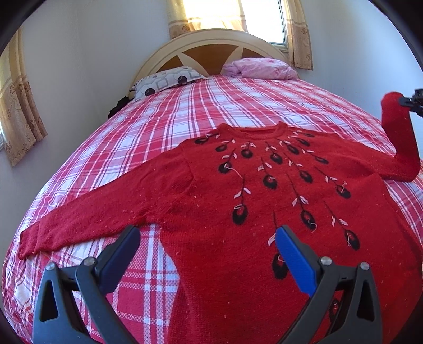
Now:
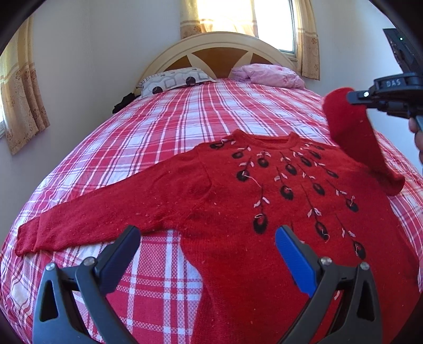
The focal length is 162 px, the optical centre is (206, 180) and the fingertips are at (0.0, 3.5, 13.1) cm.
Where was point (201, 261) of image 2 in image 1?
[175, 252]
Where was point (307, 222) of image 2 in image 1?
[292, 212]
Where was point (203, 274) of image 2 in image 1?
[177, 265]
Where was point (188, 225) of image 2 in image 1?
[167, 218]
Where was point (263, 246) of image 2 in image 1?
[241, 237]
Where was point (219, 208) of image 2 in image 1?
[198, 201]
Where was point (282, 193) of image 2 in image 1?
[265, 182]
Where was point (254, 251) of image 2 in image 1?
[231, 243]
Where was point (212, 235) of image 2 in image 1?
[189, 227]
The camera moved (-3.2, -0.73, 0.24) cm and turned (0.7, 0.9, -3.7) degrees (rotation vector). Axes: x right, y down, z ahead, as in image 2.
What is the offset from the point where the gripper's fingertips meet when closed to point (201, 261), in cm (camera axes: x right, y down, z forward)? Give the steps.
In image 1: (175, 252)
Lens distortion: small
Without the rotation = (175, 252) rotated by (-0.7, -0.9, 3.7) degrees = (167, 252)
Shift in x = 167 - 201 = -34 px
Pixels from centre = 167 - 206 = -39 px
Depth = (focal length * move right - pixels from centre * move ahead) / shift = (162 * (-3.2) - (-39) * 0.24) / (-34) = (-518.4 - (-9.36)) / (-34) = -509.04 / (-34) = 15.0 cm
Right of the camera ~ -0.6 cm
Down from the camera ~ 8.2 cm
Offset = (right, down, depth) - fingertips = (-0.6, 8.2, 15.0) - (0.0, 3.5, 13.1) = (-0.6, 4.7, 1.9) cm
Is that point where the fingertips would close? no
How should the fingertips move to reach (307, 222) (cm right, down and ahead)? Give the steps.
In image 1: (292, 212)
Lens distortion: too large to triangulate
Depth ~ 17.5 cm
Right of the camera ~ 13.1 cm
Down from the camera ~ 5.5 cm
Offset = (right, down, depth) - fingertips = (13.1, 5.5, 17.5) - (0.0, 3.5, 13.1) = (13.1, 2.0, 4.4) cm
Is that point where the fingertips would close? no
